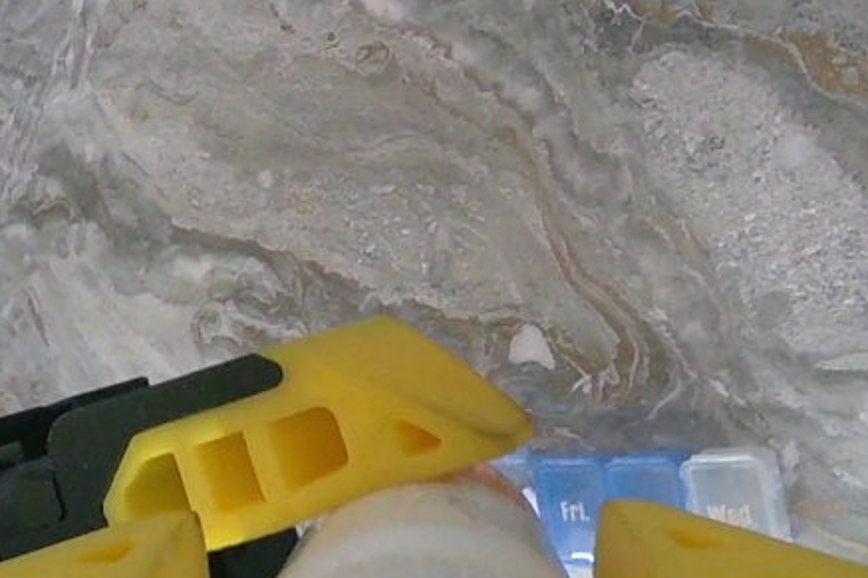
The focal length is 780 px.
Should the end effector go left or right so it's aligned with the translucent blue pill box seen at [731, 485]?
right

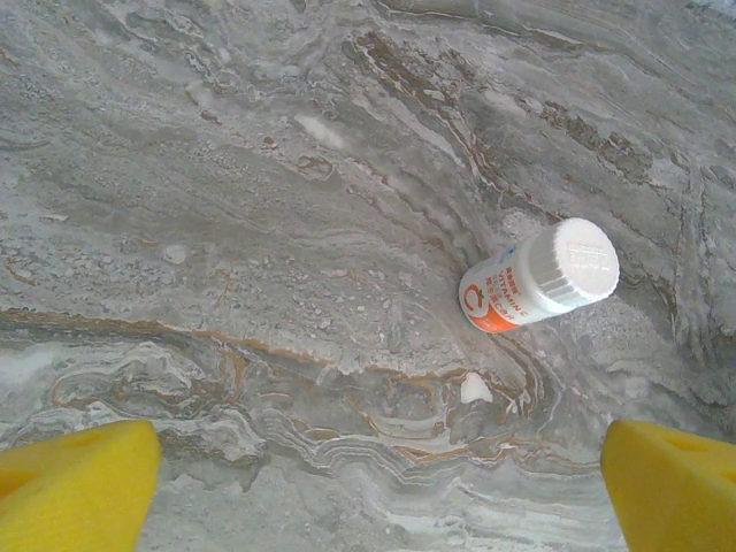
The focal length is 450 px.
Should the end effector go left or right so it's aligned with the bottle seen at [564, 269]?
right

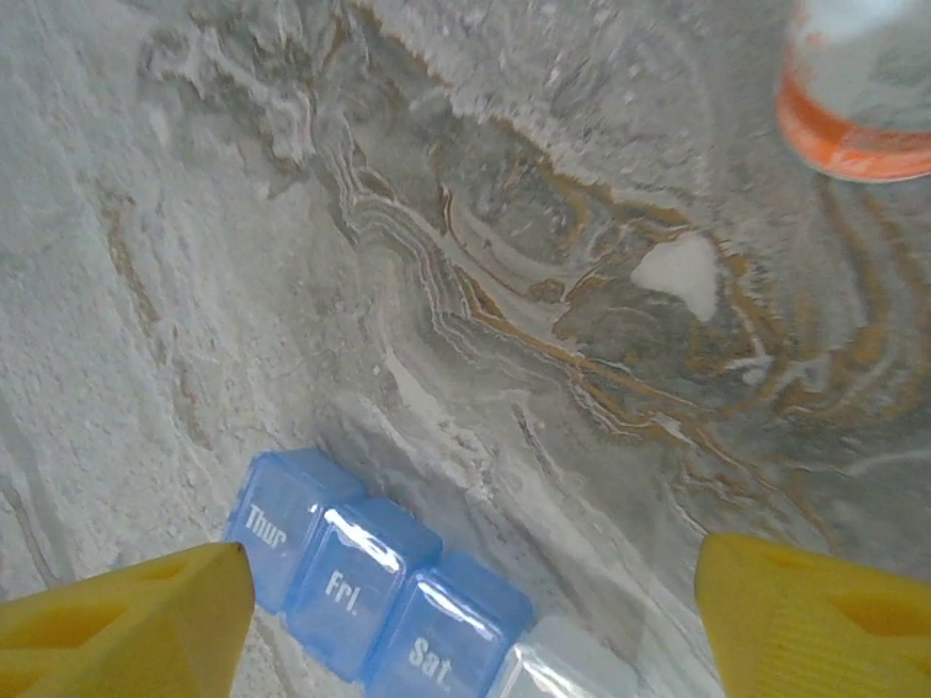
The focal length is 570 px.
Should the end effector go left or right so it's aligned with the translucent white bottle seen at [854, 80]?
right

